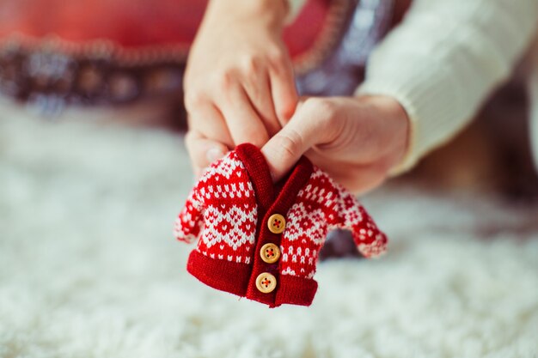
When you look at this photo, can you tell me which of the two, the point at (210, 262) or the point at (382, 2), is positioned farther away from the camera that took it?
The point at (382, 2).

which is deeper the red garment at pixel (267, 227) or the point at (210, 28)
The point at (210, 28).

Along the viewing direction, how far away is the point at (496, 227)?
78.4 cm.

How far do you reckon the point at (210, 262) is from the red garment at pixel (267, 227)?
4.1 cm.

